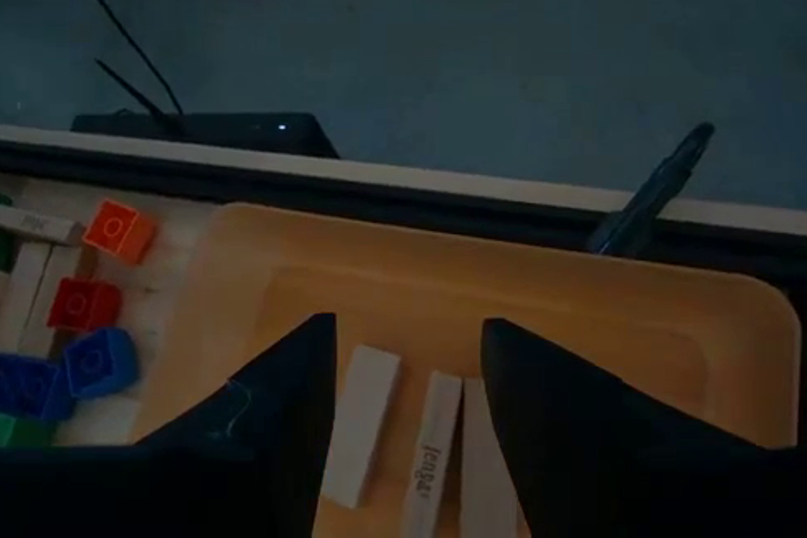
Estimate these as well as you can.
The small blue block near 101,353 is roughly 0.04 metres across.
From the image, the width of the orange block near 119,233 is estimated at 0.04 metres.
Looking at the orange tray and the orange block near 119,233, the camera sits closer to the orange tray.
